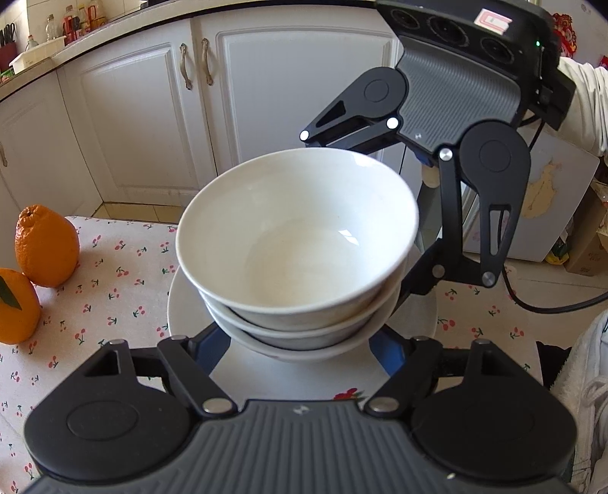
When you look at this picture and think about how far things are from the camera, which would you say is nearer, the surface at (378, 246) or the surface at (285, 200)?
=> The surface at (378, 246) is nearer.
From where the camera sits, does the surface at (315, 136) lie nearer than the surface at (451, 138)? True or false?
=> false
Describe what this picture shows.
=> Two black grippers are at a stack of white bowls on a white plate, with two oranges to the left and white cabinets behind.
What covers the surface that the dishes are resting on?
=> A white cloth with small red prints
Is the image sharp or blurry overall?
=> Mostly sharp and clear
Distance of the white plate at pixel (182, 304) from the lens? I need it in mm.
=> About 181 millimeters.
